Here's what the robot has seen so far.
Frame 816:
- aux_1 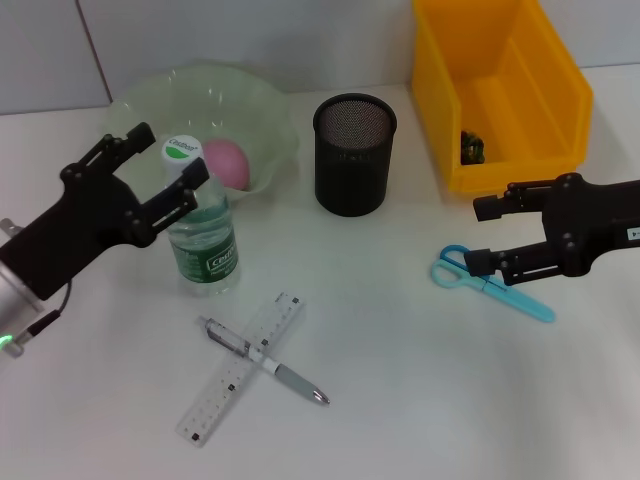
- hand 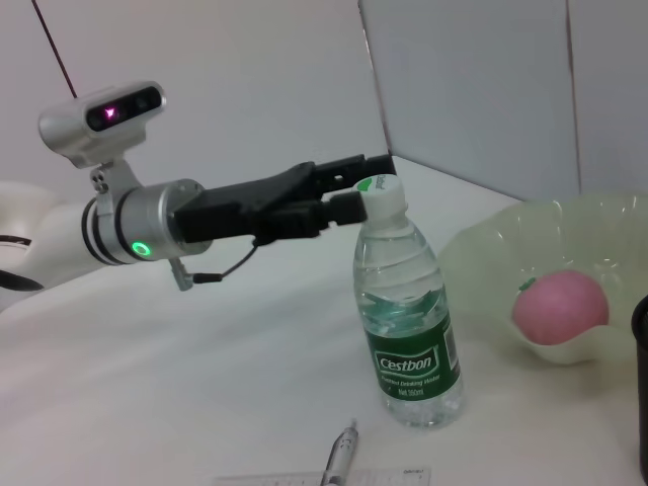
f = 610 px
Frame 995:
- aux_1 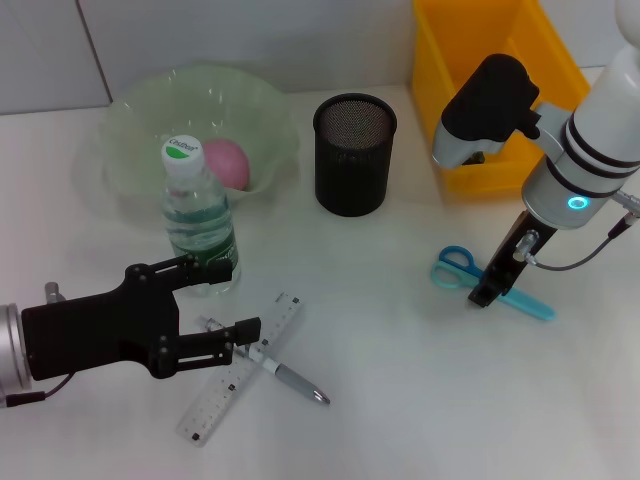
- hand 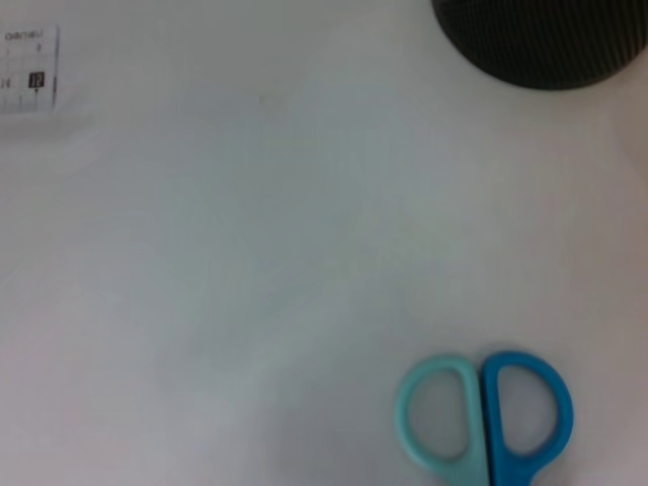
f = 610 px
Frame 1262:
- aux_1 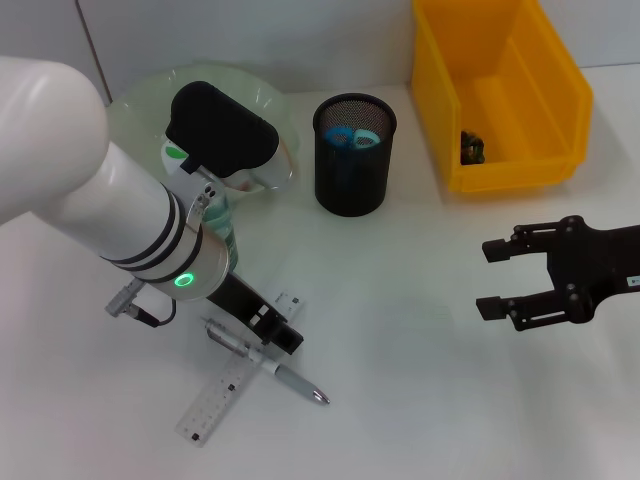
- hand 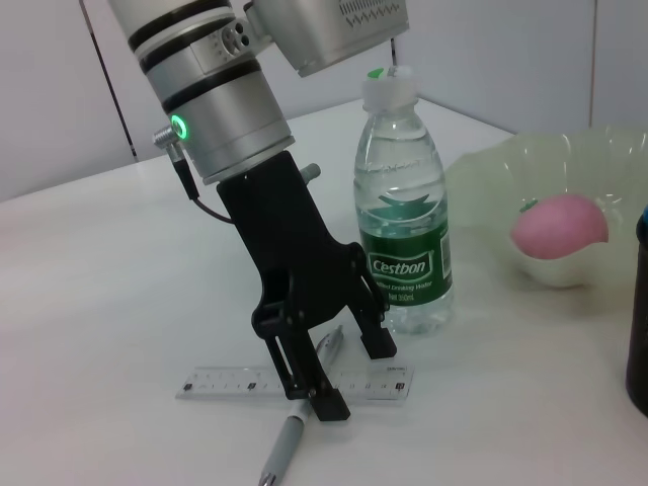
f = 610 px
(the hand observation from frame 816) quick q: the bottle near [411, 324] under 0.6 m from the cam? Yes
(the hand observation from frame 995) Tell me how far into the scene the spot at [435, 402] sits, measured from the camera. Approximately 0.187 m
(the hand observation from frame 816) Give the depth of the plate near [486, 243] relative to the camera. Approximately 0.554 m
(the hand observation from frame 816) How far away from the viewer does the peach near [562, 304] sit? Approximately 0.433 m
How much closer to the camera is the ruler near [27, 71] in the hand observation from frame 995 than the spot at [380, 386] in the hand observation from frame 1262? 0.188 m
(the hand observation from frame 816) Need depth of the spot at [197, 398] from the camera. Approximately 0.531 m
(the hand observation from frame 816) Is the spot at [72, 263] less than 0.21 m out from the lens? No
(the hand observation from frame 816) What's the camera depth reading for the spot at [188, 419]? Approximately 0.508 m
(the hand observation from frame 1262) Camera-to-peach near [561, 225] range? Approximately 0.426 m
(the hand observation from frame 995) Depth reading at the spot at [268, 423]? Approximately 0.187 m
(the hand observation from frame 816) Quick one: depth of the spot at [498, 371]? Approximately 0.468 m
